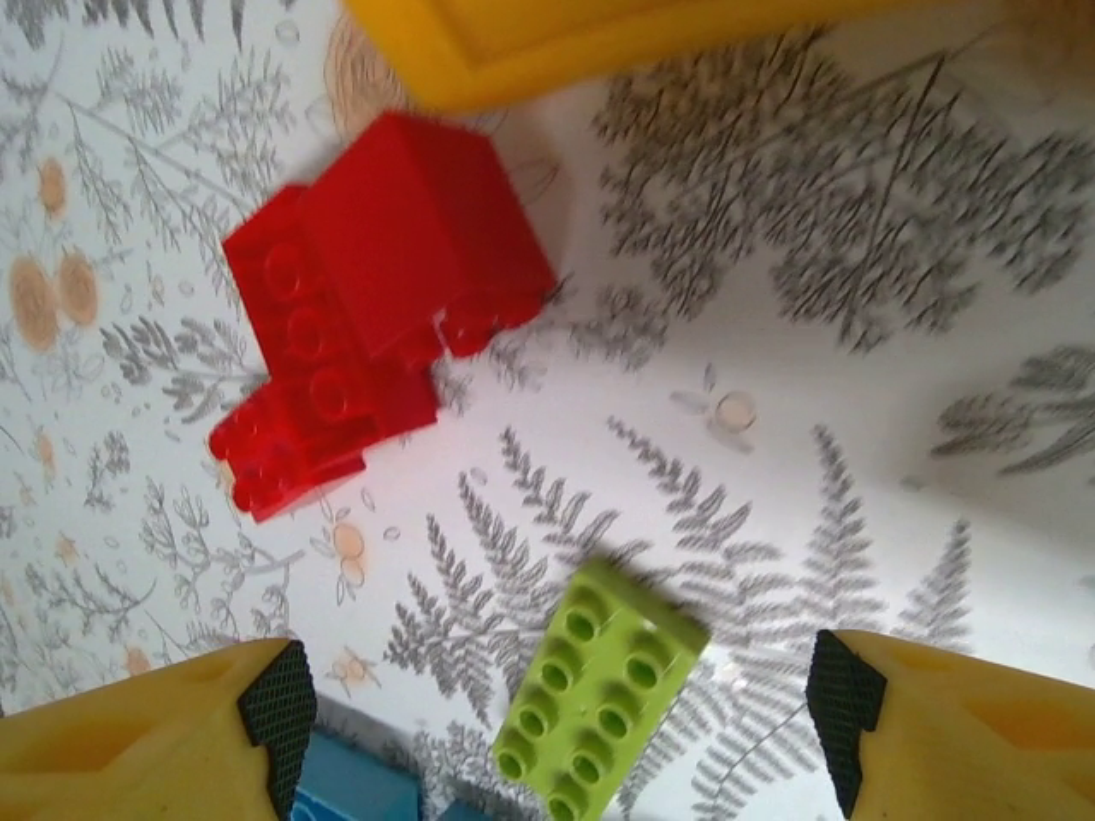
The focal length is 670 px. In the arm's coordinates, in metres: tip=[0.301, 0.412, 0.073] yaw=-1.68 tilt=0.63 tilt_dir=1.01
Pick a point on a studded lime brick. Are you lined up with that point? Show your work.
Studded lime brick: pixel (618, 654)
Going straight down, the gripper lands at: (705, 536)
Error right in the picture: about -0.015 m
Error up in the picture: about -0.027 m
Picture right, in the arm's axes = (cos(yaw), sin(yaw)) = (cos(-1.68), sin(-1.68)) = (-0.109, -0.994)
Picture up, in the arm's axes = (-sin(yaw), cos(yaw)) = (0.994, -0.109)
Move = error right * picture right + error up * picture up = -0.015 * (-0.109, -0.994) + (-0.027) * (0.994, -0.109) = (-0.025, 0.018) m
Goal = tip + move = (0.301, 0.412) + (-0.025, 0.018) = (0.276, 0.430) m
Distance to move = sqrt((-0.025)^2 + 0.018^2) = 0.031 m
Lined up (within 0.02 m)? 0.031 >= 0.02, so no
